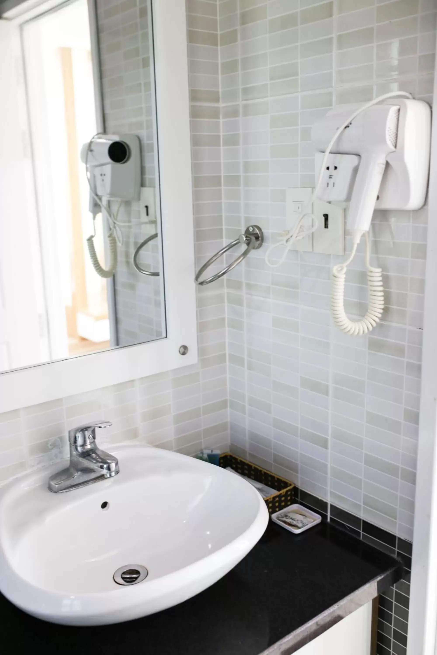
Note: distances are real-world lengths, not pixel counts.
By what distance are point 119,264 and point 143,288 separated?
8 centimetres

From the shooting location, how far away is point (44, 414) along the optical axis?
127 centimetres

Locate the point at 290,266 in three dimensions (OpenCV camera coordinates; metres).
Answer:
(0.15, -0.13, 1.33)

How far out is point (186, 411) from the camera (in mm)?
1505

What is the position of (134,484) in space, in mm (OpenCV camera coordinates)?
(-174, 326, 1288)

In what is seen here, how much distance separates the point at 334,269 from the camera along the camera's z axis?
1.11m

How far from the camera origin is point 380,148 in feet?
3.32

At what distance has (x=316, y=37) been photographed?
1180 millimetres

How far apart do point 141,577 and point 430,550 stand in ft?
1.75

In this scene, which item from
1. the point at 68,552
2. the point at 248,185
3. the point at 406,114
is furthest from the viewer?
the point at 248,185

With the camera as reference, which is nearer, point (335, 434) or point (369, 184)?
point (369, 184)

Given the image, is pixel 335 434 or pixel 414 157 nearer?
pixel 414 157

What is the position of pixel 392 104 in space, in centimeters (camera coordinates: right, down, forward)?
(28, -36, 101)

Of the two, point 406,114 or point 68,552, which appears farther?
point 68,552

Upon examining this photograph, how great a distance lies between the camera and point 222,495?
1246mm

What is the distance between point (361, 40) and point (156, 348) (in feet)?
2.45

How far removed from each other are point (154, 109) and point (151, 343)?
511 millimetres

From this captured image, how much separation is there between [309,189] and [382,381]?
1.32ft

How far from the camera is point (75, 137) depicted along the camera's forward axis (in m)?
1.24

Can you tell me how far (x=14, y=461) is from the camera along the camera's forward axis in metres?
1.25

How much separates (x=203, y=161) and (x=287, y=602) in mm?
938

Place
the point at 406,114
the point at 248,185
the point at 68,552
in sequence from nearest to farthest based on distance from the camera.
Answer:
the point at 406,114 → the point at 68,552 → the point at 248,185

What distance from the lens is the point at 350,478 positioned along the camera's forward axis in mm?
1286
